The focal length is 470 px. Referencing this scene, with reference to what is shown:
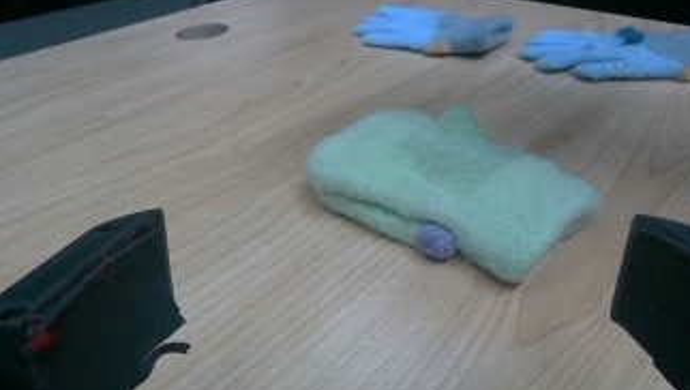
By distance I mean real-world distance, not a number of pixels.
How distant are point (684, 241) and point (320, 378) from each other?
0.341 ft

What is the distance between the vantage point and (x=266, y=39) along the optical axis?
0.414 m

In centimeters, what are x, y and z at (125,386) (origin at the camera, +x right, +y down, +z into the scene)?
(-3.6, 3.1, 7.4)

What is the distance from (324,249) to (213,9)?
41.2cm

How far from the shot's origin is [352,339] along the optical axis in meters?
0.153

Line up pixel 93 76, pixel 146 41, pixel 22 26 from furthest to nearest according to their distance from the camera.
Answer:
pixel 22 26, pixel 146 41, pixel 93 76

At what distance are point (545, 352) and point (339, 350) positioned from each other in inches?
2.59

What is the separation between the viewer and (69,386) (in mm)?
62

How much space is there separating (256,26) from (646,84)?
1.074ft

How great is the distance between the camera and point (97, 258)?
70mm

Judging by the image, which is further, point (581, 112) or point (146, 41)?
point (146, 41)

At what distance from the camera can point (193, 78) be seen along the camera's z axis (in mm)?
353

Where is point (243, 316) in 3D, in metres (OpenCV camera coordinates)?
(-0.036, 0.043, 0.163)

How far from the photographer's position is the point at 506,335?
0.494 feet

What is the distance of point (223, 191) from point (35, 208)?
0.299ft

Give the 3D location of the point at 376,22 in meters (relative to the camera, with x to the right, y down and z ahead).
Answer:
(0.027, -0.149, 0.409)

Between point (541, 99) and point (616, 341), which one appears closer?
point (616, 341)

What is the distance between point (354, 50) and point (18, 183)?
0.250 metres

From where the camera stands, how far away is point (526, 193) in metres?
0.181

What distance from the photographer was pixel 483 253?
16.7 cm

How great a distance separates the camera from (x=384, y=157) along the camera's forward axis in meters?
0.203

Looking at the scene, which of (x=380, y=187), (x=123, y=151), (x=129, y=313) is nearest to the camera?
(x=129, y=313)

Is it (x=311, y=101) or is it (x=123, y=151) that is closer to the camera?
(x=123, y=151)
